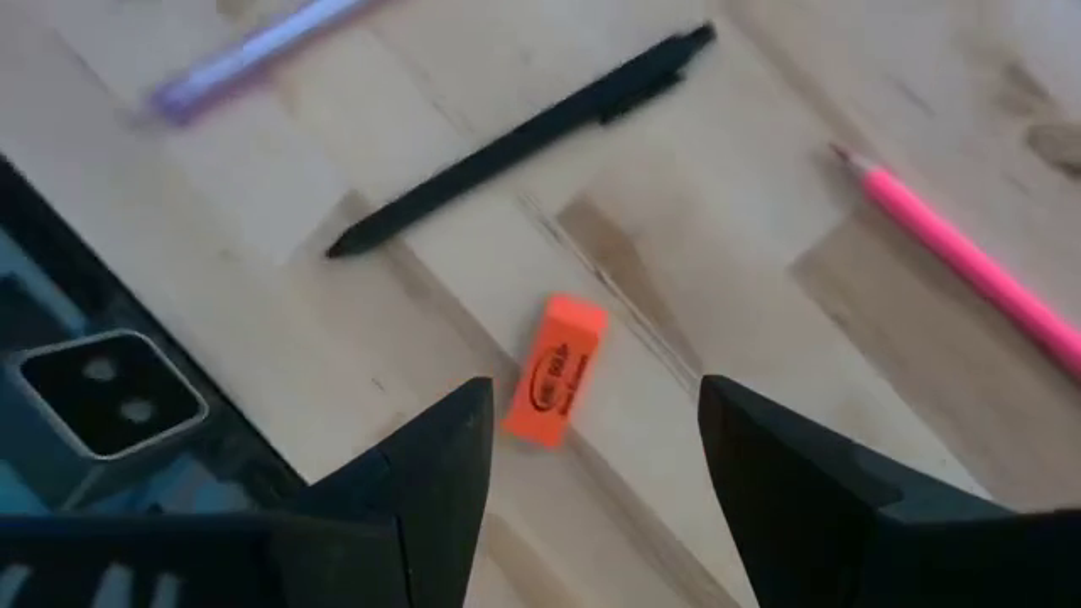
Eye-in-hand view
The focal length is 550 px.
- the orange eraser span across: 2.0 centimeters
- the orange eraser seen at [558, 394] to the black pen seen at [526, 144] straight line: 8.3 centimeters
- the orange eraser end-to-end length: 5.2 centimeters
